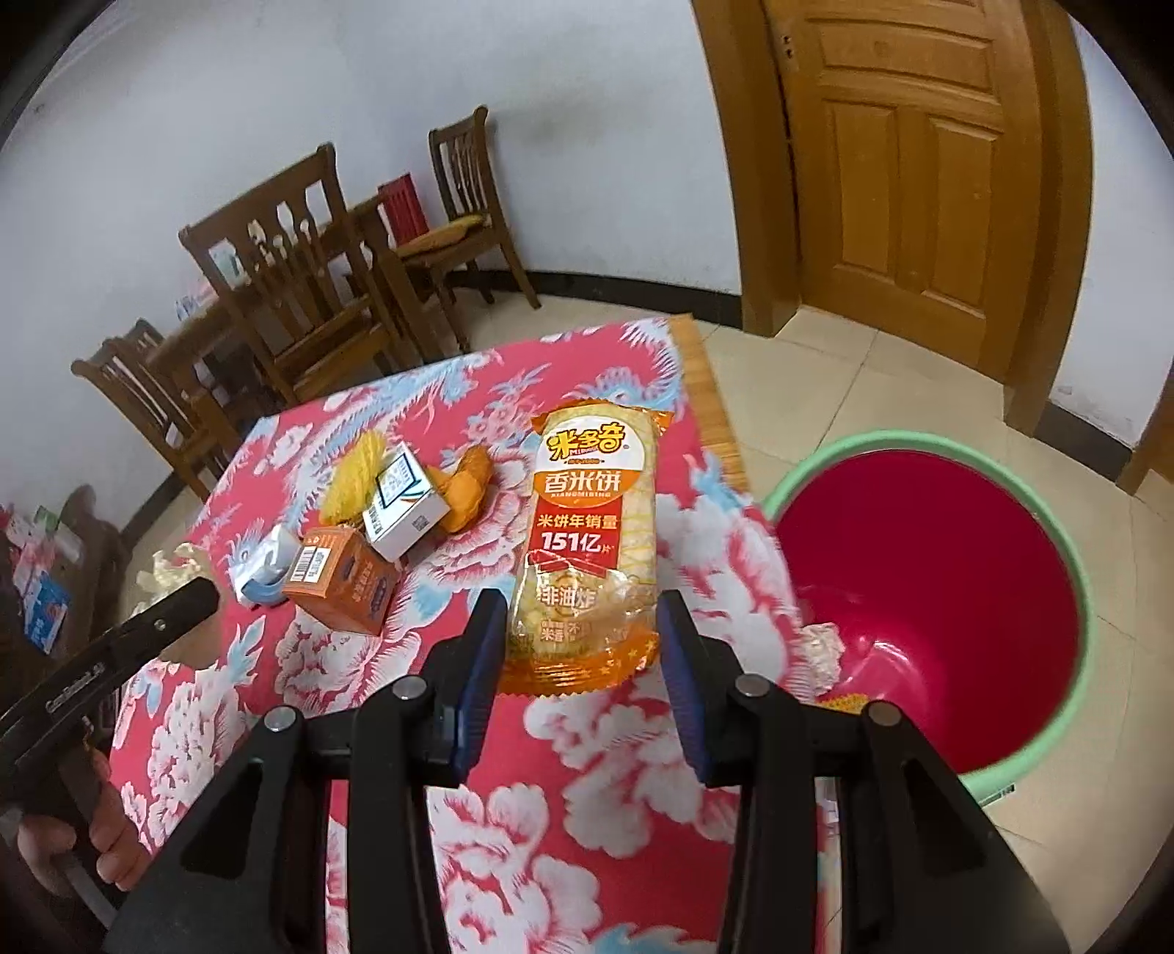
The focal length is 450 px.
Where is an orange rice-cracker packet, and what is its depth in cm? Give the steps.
Pixel: (585, 594)
Edges: (525, 543), (655, 559)
Apparent size = √((655 − 525)² + (559 − 543)²) = 131 px
Physical size ≈ 3.7 cm
Depth = focal length × physical size / apparent size = 450 × 3.7 / 131 = 12.7 cm
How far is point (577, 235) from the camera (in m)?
1.534
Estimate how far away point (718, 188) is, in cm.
104.6
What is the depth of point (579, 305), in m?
1.750
